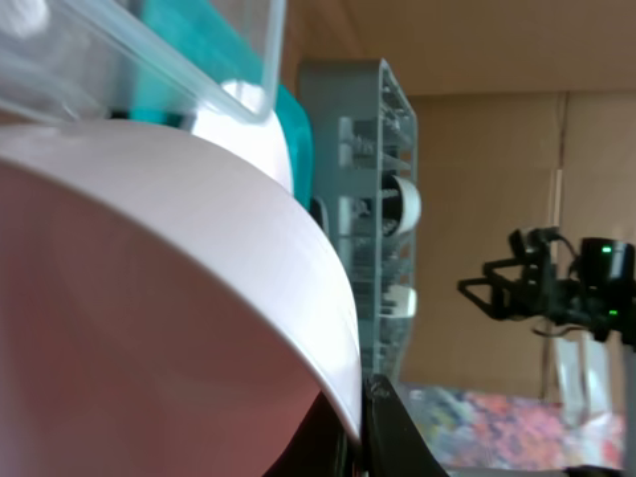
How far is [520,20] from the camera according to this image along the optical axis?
72.6 centimetres

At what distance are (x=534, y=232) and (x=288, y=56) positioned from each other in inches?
15.97

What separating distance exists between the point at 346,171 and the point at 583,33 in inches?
23.51

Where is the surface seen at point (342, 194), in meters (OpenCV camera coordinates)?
(0.031, -0.054, 0.528)

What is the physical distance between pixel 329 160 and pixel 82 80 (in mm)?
332

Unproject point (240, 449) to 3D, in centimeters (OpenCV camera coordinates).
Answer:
(-2.2, 6.2, 12.8)

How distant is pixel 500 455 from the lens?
1111mm

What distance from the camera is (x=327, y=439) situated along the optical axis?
64 millimetres

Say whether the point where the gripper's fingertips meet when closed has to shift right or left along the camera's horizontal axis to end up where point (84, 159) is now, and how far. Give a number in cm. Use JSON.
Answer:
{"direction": "left", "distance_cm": 4.4}

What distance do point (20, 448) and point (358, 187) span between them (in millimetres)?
439

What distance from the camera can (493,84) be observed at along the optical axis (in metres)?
1.01

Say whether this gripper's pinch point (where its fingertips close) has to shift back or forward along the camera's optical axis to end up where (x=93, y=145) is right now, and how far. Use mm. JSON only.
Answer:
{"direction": "back", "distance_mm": 19}

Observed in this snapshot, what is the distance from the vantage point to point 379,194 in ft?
1.72

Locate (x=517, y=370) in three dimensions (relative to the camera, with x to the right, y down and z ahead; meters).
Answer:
(0.533, 0.353, 1.100)

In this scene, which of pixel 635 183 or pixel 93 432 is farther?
pixel 635 183

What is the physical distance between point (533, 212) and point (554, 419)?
0.55 meters

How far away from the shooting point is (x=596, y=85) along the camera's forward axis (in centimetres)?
98.8

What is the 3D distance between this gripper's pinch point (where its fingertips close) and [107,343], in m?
0.08

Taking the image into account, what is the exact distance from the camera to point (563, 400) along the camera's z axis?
3.501 feet

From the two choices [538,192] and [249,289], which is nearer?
[249,289]

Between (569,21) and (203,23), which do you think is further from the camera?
(569,21)

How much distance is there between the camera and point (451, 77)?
988mm

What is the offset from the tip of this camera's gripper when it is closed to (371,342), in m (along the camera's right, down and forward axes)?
(0.060, 0.097, 0.442)

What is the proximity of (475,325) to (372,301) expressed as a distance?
0.72 m

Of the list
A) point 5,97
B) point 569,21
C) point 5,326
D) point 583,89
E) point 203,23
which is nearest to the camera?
point 5,326

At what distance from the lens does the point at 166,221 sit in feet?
0.21

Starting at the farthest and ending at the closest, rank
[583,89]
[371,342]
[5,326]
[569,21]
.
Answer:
[583,89]
[569,21]
[371,342]
[5,326]
